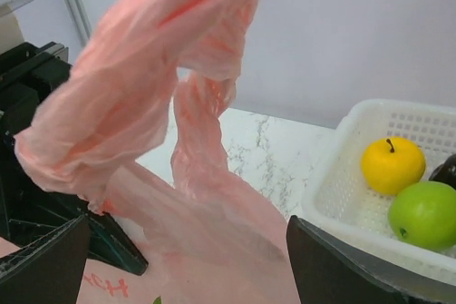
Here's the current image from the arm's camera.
**In a y-up frame laid over the photo, is the y component of the offset vector from the yellow fruit near 393,161 toward the green apple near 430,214 positive or negative? Answer in JSON.**
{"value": "negative"}

**Would turning the camera left swing it toward or away from the yellow fruit near 393,161? Answer in JSON.**
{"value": "away from"}

